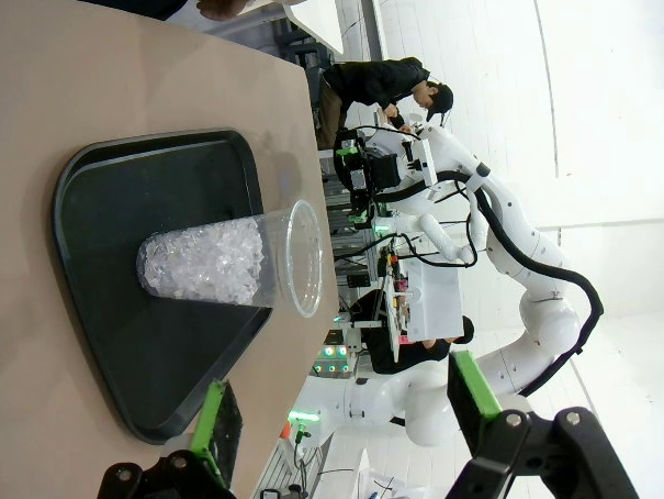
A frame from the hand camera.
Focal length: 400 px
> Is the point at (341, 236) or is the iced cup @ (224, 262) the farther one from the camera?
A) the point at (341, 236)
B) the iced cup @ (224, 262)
A
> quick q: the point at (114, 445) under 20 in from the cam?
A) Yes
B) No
A
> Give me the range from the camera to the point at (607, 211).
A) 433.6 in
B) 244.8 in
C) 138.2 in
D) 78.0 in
C
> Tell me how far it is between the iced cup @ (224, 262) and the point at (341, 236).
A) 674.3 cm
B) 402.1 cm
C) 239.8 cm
C
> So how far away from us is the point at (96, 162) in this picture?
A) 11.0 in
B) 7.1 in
A
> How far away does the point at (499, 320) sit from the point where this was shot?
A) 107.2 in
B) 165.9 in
B
